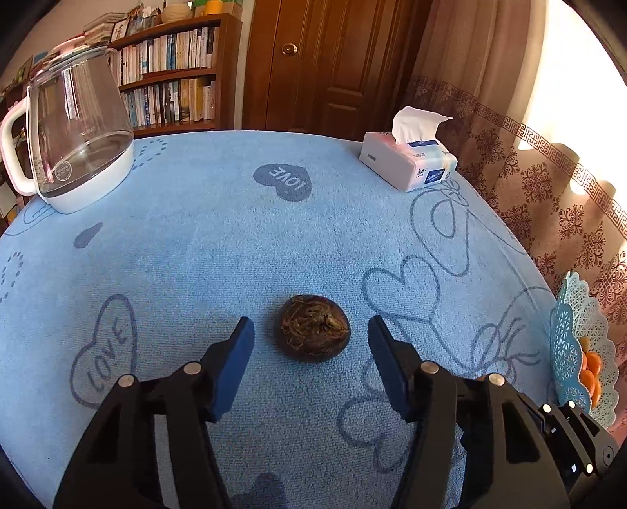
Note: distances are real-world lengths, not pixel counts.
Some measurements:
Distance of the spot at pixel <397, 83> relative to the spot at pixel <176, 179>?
123.4 centimetres

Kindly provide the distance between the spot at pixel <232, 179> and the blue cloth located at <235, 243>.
9.5 centimetres

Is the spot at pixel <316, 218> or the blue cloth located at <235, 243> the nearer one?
the blue cloth located at <235, 243>

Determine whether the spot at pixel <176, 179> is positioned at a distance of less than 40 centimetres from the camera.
yes

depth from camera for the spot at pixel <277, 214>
20.8 centimetres

